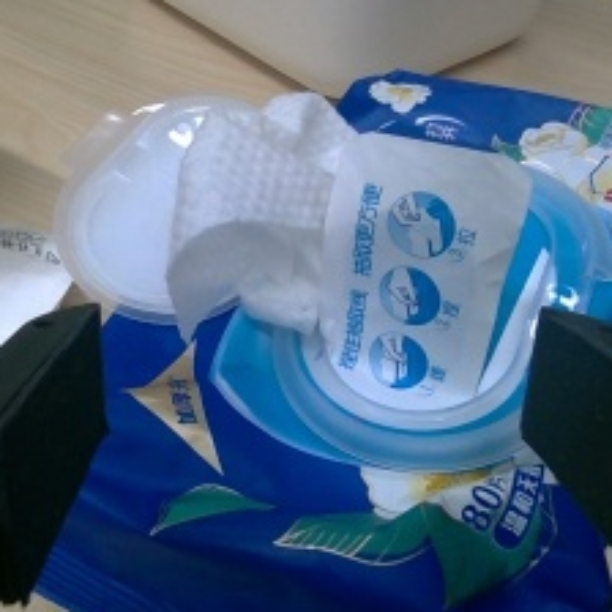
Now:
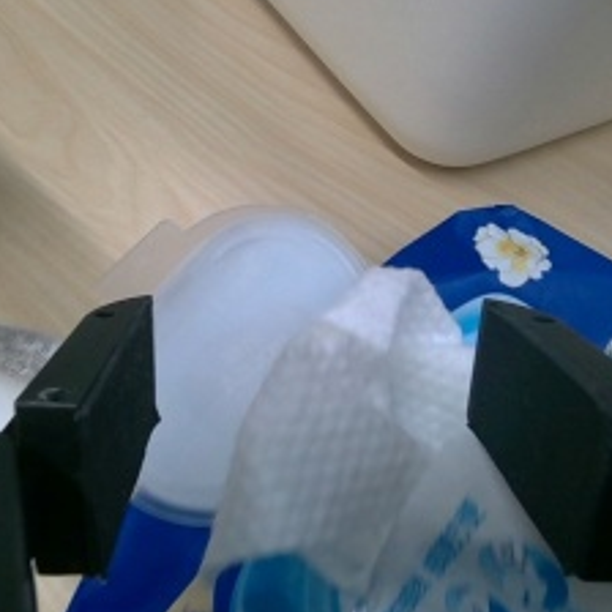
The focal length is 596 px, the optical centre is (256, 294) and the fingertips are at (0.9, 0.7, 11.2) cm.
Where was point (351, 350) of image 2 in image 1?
[263, 123]
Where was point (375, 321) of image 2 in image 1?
[284, 116]
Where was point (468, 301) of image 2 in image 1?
[371, 130]
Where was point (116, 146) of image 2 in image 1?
[69, 130]
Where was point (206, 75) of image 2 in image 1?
[142, 74]
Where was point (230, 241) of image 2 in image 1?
[169, 119]
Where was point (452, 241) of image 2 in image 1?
[355, 100]
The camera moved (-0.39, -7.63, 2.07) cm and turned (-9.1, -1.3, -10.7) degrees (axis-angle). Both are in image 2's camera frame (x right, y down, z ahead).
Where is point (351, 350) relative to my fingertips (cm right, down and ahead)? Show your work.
Match in image 1: (263, 123)
Lens distortion: small
Without the rotation = (263, 123) rotated by (9.1, 1.3, 10.7) degrees = (320, 21)
Shift in y = 21 - 350 = -329 px
Pixels from centre = 21 - 294 = -273 px
Depth = (focal length · move down - pixels from centre · move ahead) / shift = (596 · (-7.63) - (-273) · 2.07) / (-329) = (-4547.48 - (-565.11)) / (-329) = -3982.37 / (-329) = 12.1 cm
Right of the camera = (x - centre x) · depth / focal length = (351 - 256) · 12.1 / 596 = 1.9 cm
Down from the camera = (y - centre y) · depth / focal length = (350 - 294) · 12.1 / 596 = 1.1 cm
Offset = (right, down, depth) - fingertips = (1.9, 1.1, 12.1) - (0.9, 0.7, 11.2) = (1.0, 0.4, 0.9) cm
Between the fingers? maybe
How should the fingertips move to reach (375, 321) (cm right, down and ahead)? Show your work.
Match in image 1: (284, 116)
Lens distortion: small
Without the rotation = (284, 116) rotated by (9.1, 1.3, 10.7) degrees = (344, 17)
Shift in y = 17 - 321 = -304 px
Pixels from centre = 17 - 294 = -277 px
Depth = (focal length · move down - pixels from centre · move ahead) / shift = (596 · (-7.63) - (-277) · 2.07) / (-304) = (-4547.48 - (-573.39)) / (-304) = -3974.09 / (-304) = 13.1 cm
Right of the camera = (x - centre x) · depth / focal length = (375 - 256) · 13.1 / 596 = 2.6 cm
Down from the camera = (y - centre y) · depth / focal length = (321 - 294) · 13.1 / 596 = 0.6 cm
Offset = (right, down, depth) - fingertips = (2.6, 0.6, 13.1) - (0.9, 0.7, 11.2) = (1.7, -0.1, 1.9) cm
Between the fingers? no
